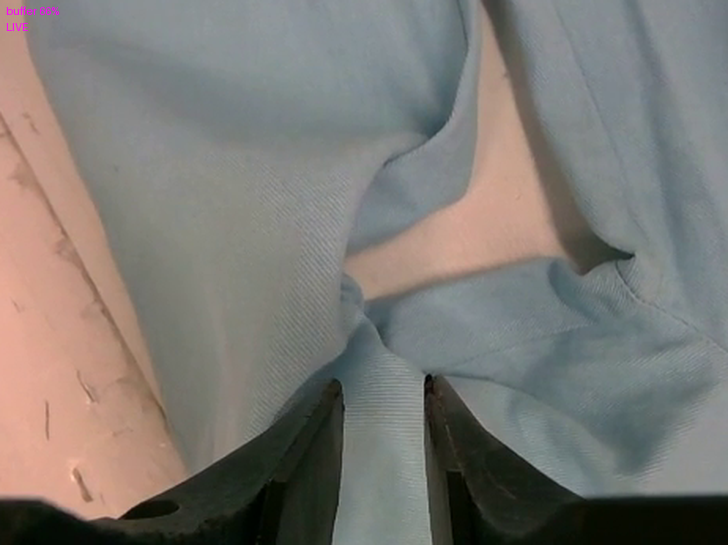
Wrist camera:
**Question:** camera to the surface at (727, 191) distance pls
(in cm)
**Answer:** 23.4

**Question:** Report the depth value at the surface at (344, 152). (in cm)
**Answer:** 21.8

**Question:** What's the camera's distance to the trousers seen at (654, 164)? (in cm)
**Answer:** 23.9

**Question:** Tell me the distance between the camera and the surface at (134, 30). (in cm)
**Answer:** 30.5

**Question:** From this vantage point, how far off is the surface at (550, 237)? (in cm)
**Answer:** 26.0

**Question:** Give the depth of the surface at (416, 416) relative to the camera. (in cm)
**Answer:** 22.1

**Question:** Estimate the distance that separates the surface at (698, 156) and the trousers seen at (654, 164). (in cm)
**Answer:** 1.7

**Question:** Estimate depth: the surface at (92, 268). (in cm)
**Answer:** 30.9

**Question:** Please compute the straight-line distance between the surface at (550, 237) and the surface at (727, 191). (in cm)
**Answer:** 6.9

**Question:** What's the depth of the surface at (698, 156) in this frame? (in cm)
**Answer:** 23.6

